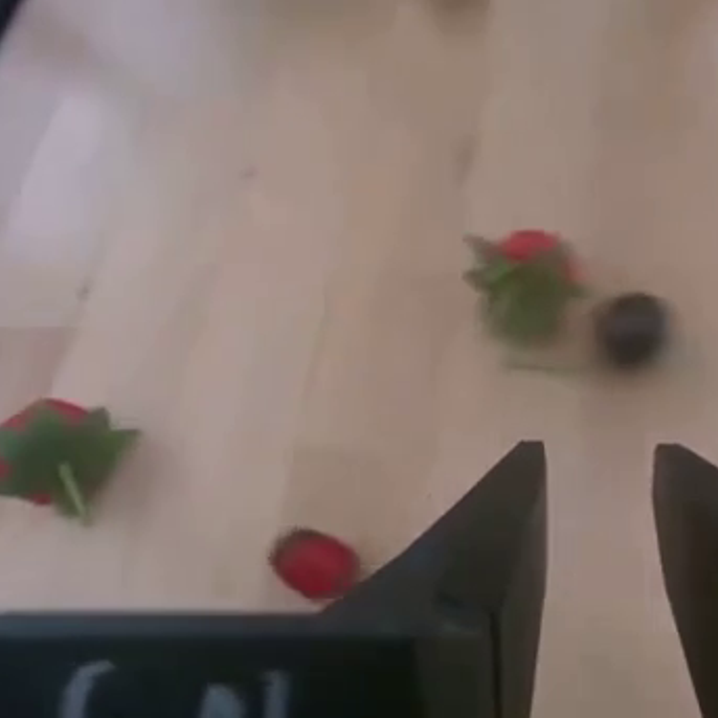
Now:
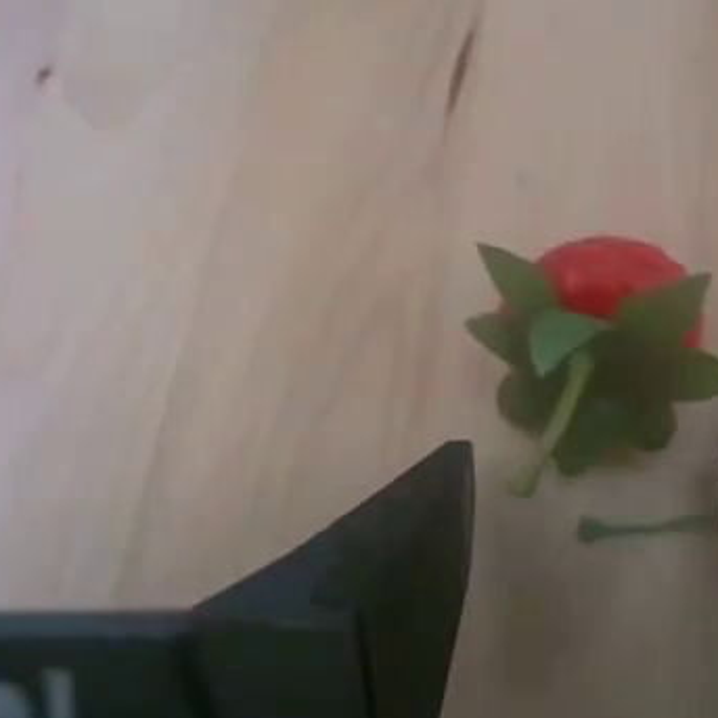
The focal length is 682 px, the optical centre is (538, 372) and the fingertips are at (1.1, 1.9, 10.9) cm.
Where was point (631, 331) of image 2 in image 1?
[536, 271]
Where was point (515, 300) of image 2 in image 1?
[485, 261]
